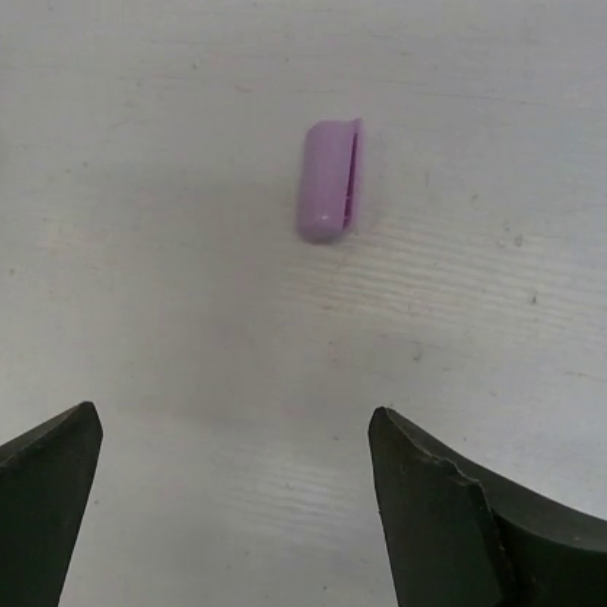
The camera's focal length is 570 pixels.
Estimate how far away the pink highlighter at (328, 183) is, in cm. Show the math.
Real size ≈ 4.3 cm
Opposite edges: (325, 241), (332, 120)
Apparent size = √((332 − 325)² + (241 − 120)²) = 121 px
Distance = focal length × real size ÷ apparent size = 570 × 4.3 ÷ 121 = 20.3 cm
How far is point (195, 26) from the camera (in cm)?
23.2
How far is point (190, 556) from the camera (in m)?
0.244
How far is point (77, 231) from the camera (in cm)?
24.8
